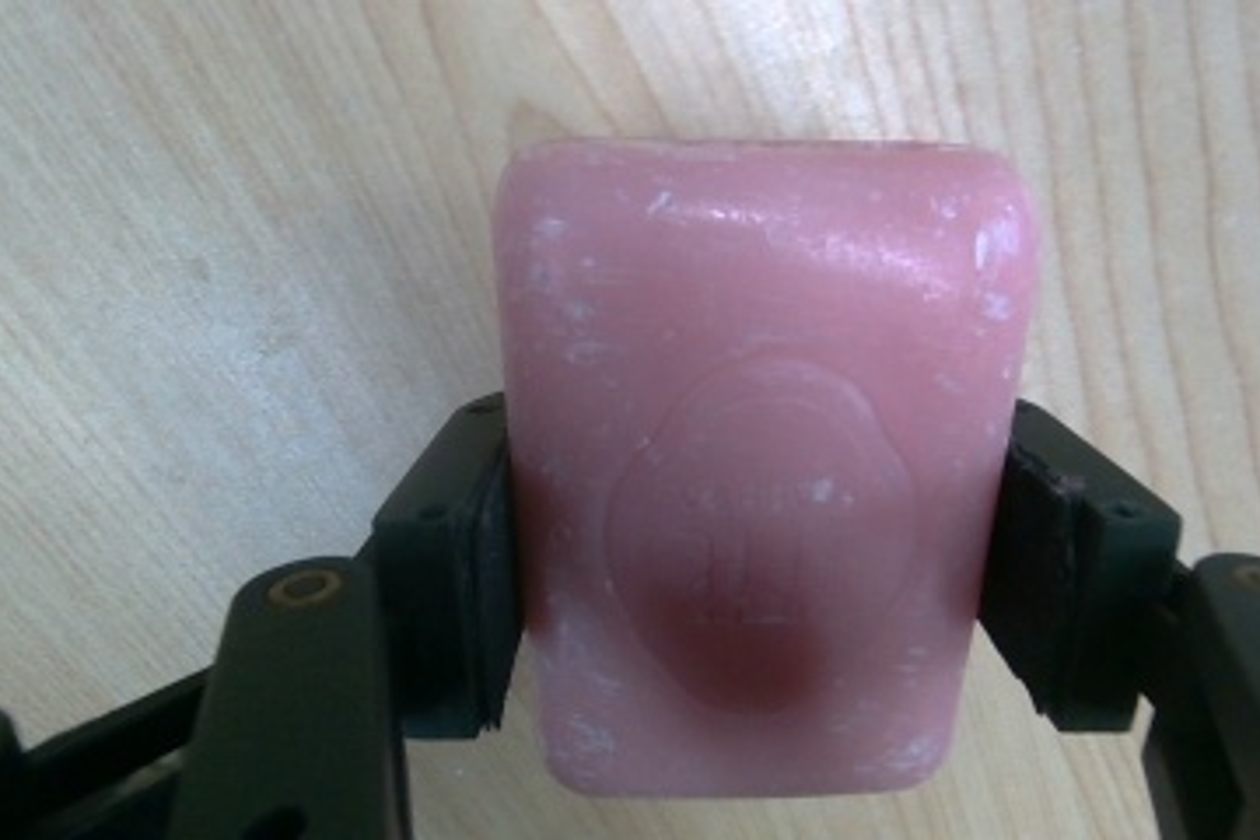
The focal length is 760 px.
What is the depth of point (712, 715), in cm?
7.8
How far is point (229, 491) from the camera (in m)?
0.12
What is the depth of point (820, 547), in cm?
7.2
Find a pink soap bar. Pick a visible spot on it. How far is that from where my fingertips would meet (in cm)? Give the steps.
Where the fingertips would meet: at (758, 463), depth ≈ 11.2 cm
Pink soap bar: at (764, 295), depth ≈ 6.3 cm
Ahead = object depth - fingertip depth = 6.3 - 11.2 = -4.9 cm
Right of the fingertips ≈ -0.3 cm
Down from the fingertips ≈ -1.7 cm
Straight-line distance = sqrt(ahead^2 + right^2 + down^2) = sqrt((-4.9)^2 + (-0.3)^2 + (-1.7)^2) = 5.2 cm
